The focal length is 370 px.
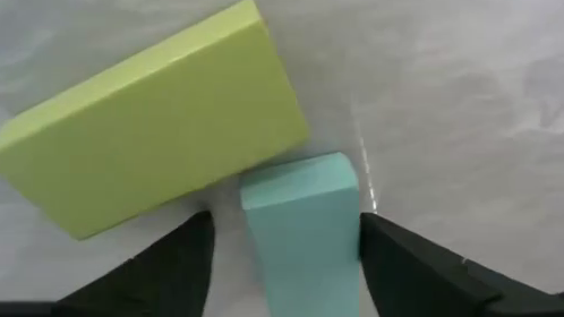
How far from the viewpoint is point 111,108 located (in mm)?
68

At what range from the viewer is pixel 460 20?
3.30 inches

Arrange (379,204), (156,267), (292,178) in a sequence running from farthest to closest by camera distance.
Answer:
(379,204), (292,178), (156,267)

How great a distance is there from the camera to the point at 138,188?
7.7cm

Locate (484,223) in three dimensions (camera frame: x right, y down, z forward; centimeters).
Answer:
(6.8, 2.2, 12.9)

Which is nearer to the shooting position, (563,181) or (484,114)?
(484,114)

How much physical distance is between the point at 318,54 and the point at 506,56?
4.6 centimetres

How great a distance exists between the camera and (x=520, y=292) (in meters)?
0.064

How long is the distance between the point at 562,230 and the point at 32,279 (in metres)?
0.182

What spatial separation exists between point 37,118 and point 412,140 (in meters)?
0.090

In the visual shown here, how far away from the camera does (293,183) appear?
8.9cm

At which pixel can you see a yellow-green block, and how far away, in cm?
(148, 131), 7.1 cm

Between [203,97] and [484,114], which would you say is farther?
[484,114]

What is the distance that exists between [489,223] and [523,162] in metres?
0.026

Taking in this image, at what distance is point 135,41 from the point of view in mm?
72

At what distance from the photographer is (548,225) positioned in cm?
13.7

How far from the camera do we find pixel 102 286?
0.060 meters

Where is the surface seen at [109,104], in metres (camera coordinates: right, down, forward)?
(-0.033, -0.010, 0.067)

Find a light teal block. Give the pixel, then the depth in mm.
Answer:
[304,238], 93 mm
